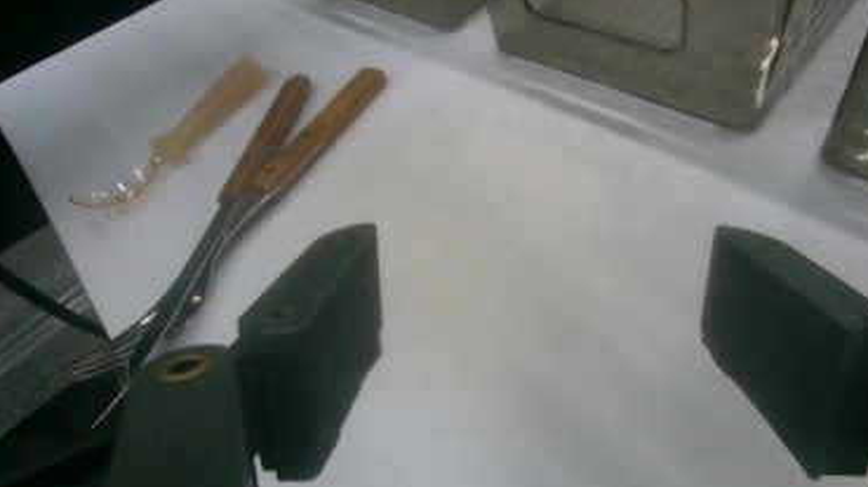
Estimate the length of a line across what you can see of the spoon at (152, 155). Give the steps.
Real size ≈ 12.4 cm
Opposite edges: (90, 206), (261, 70)
Apparent size = √((261 - 90)² + (206 - 70)²) = 218 px
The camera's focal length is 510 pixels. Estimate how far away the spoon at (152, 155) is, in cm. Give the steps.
Distance = focal length · real size / apparent size = 510 · 12.4 / 218 = 29.0 cm
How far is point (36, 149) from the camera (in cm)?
32.9
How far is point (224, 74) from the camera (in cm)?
32.4
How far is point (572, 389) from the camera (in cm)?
16.9
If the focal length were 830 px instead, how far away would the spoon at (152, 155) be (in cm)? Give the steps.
Distance = focal length · real size / apparent size = 830 · 12.4 / 218 = 47.2 cm
